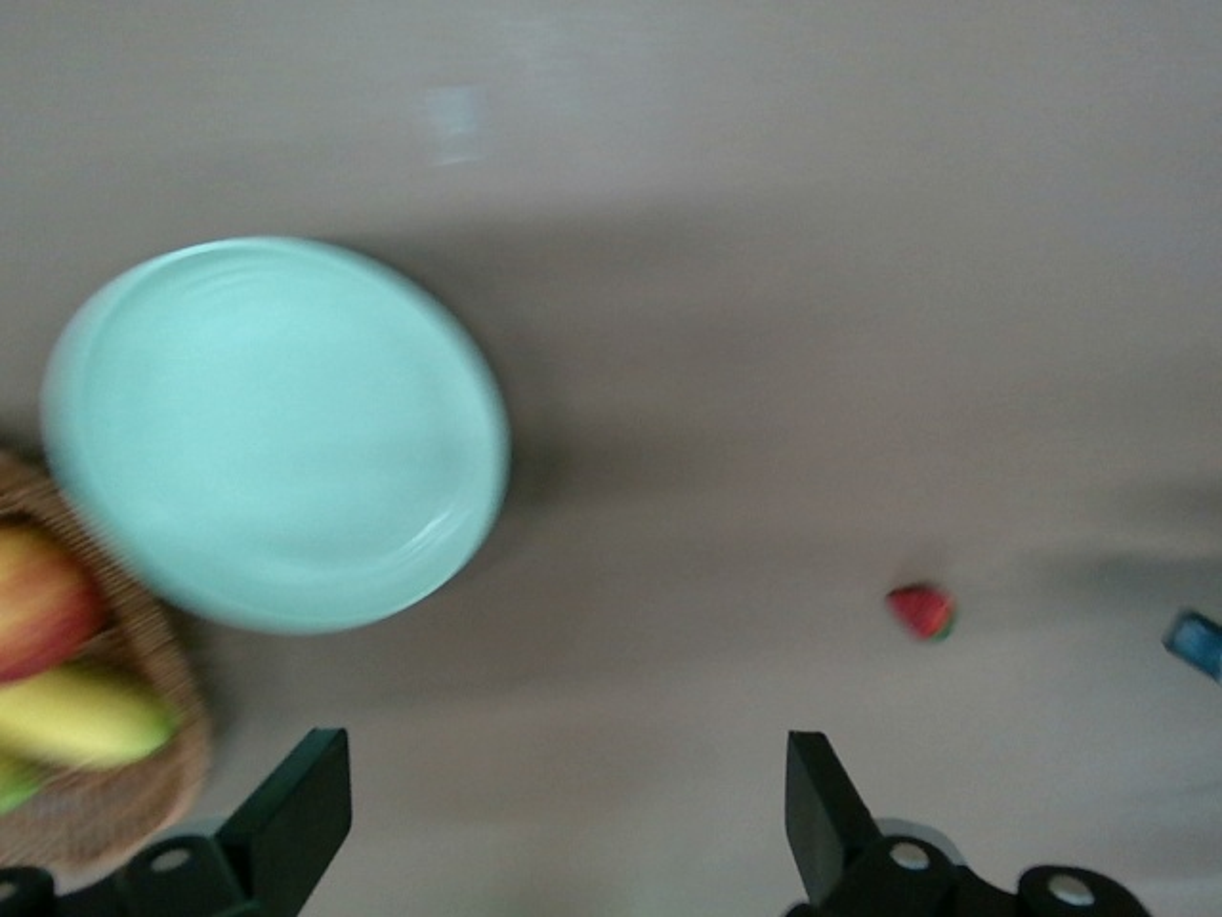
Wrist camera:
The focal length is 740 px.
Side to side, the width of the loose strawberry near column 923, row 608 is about 4 cm.
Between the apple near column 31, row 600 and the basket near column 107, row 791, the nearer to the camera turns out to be the apple.
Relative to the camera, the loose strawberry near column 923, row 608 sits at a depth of 43 cm.
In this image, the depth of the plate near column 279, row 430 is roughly 36 cm.
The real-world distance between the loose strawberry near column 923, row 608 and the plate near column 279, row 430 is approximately 37 cm.
